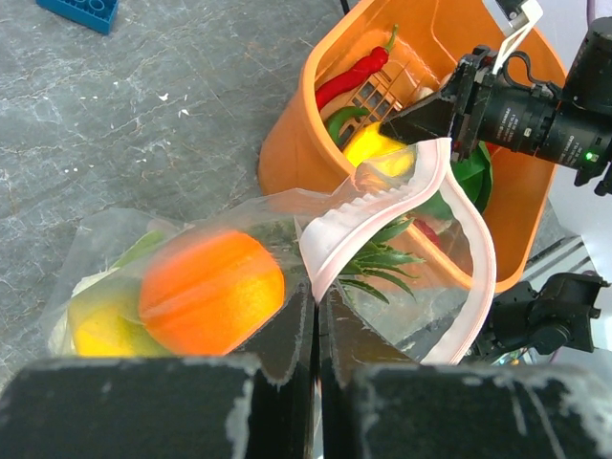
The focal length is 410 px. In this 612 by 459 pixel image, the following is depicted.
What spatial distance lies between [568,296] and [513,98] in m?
0.26

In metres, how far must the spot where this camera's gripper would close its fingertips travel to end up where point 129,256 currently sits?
0.28

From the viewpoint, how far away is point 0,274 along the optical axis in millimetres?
338

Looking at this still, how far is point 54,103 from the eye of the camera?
38.8 centimetres

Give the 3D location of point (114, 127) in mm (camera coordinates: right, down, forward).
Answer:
(-186, -99, 407)

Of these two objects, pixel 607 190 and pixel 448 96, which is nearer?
pixel 607 190

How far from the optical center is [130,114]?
1.371ft

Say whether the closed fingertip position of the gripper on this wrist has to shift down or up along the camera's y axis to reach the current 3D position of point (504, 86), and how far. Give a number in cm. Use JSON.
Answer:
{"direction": "up", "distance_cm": 14.2}

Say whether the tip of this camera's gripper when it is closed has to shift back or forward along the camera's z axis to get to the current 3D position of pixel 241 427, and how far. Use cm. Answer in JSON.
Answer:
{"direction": "back", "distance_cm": 11.8}

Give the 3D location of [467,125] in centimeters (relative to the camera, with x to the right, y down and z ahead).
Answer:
(14.5, -9.3, 36.4)

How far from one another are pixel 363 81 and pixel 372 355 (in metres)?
0.52

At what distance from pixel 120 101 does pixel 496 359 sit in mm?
545

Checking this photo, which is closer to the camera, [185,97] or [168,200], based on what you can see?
[168,200]

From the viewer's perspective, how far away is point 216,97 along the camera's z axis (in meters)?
0.47

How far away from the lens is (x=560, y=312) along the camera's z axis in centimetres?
45.8

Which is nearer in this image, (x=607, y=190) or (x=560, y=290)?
(x=607, y=190)

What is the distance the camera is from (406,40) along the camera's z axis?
0.59 m

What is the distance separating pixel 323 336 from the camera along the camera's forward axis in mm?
93

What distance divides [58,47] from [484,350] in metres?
0.59

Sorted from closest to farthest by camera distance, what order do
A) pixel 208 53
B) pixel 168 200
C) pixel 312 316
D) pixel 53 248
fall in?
1. pixel 312 316
2. pixel 53 248
3. pixel 168 200
4. pixel 208 53

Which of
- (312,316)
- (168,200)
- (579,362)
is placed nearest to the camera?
(312,316)

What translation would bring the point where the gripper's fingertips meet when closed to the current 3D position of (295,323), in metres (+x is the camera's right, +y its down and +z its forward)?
(-0.007, 0.003, -0.052)

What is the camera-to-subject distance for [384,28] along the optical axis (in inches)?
22.48

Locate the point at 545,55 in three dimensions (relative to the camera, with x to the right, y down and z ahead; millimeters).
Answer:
(308, -223, 515)

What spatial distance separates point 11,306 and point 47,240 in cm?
5.8

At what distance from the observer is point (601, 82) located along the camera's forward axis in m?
0.29

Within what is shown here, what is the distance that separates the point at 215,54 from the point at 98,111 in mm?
150
